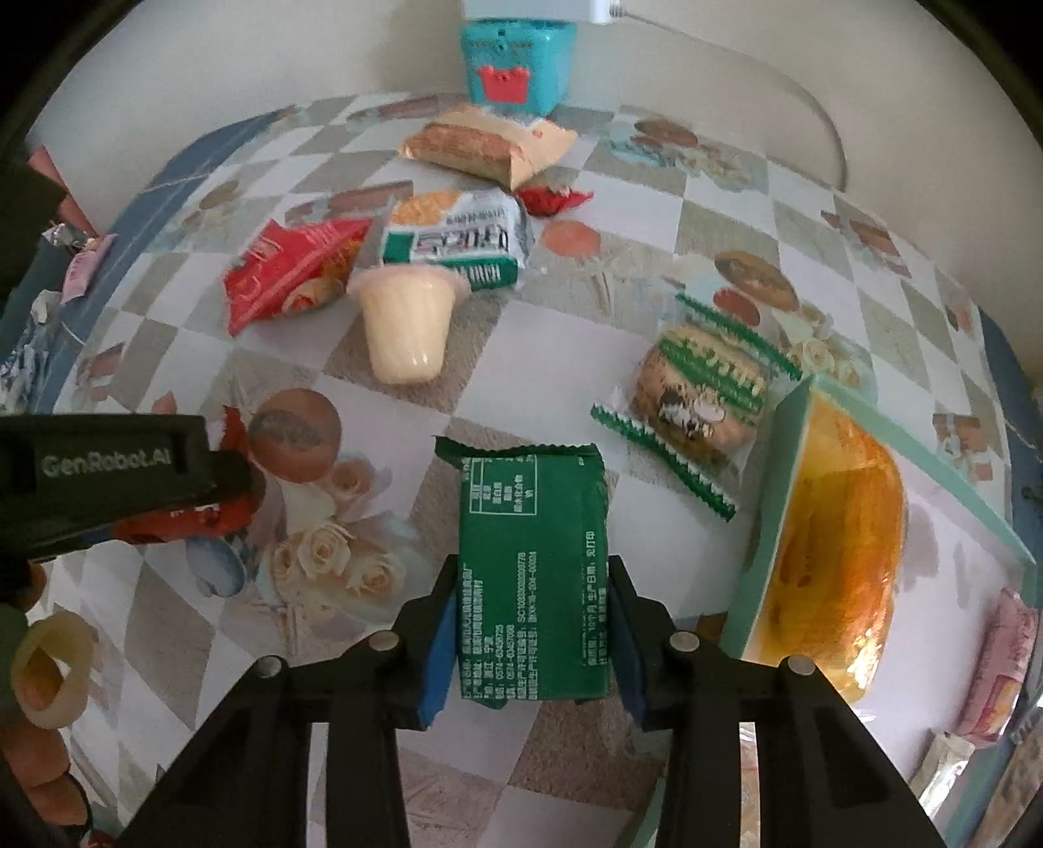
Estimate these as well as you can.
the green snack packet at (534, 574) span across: 0.038m.
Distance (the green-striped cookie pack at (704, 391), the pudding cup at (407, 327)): 0.107m.
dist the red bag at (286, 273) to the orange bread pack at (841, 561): 0.222m.
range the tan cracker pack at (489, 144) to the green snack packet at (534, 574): 0.214m.
